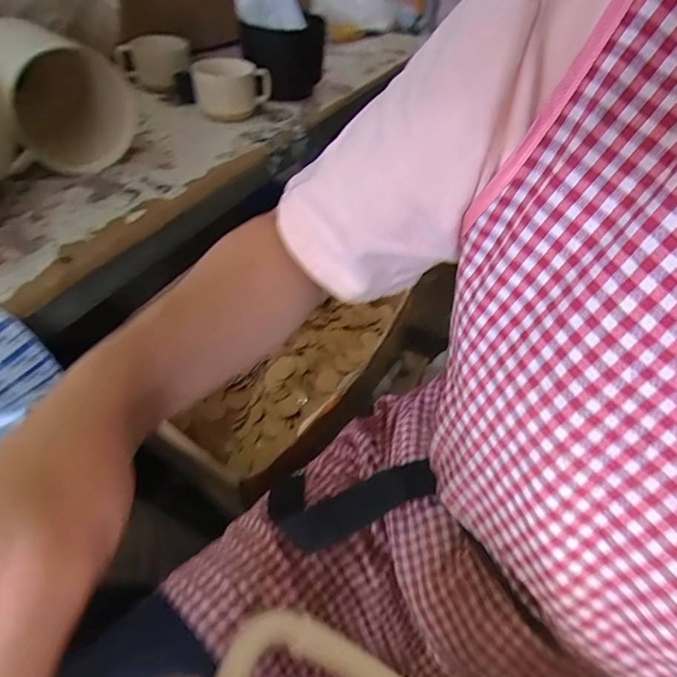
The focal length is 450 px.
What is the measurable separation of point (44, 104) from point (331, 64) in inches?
18.70

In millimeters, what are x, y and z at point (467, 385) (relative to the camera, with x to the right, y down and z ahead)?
(69, 25, 243)

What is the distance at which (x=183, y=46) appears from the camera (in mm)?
764

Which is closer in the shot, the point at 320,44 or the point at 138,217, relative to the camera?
the point at 138,217

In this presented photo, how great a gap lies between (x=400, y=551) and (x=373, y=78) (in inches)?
34.32

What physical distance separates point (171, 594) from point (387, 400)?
296 mm

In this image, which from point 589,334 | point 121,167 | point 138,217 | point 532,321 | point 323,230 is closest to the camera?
point 589,334

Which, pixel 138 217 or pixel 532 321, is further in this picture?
pixel 138 217

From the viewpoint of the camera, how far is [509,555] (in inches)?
9.60

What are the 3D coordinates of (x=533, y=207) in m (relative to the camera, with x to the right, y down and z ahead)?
(0.087, -0.058, 0.201)

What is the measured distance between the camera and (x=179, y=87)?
0.74 m

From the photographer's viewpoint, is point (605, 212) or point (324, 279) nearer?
point (605, 212)

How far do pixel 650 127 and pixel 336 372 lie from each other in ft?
1.85

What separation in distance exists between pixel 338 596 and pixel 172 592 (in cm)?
12.2

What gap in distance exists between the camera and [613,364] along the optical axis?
0.582 ft

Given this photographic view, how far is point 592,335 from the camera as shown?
0.18m

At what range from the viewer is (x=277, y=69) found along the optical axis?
0.72 meters

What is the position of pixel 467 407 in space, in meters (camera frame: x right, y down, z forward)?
(0.070, 0.037, 0.243)

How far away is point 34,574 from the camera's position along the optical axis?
0.13 meters

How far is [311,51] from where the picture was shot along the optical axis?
75.4 centimetres

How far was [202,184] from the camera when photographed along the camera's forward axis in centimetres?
56.8

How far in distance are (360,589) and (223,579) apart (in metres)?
0.11

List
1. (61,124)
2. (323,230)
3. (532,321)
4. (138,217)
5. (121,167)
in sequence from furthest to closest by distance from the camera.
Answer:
(61,124) → (121,167) → (138,217) → (323,230) → (532,321)
